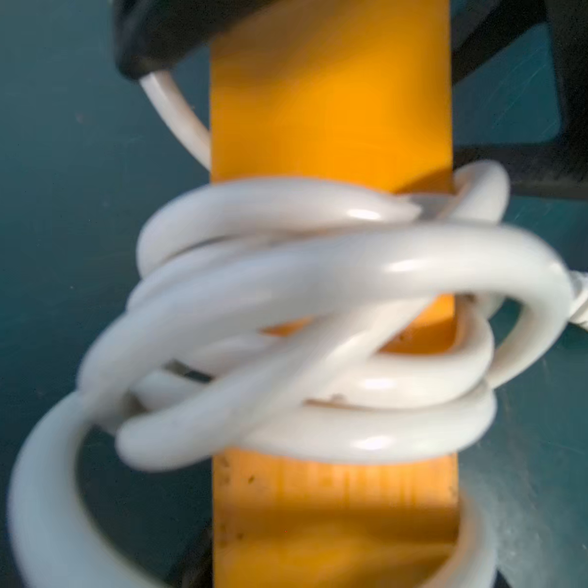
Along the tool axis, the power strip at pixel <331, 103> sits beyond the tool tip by 0.009m.
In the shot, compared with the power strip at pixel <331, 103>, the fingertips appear lower.
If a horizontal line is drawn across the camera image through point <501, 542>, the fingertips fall above it.
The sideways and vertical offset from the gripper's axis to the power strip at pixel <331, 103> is 0.001m to the right and 0.094m up.
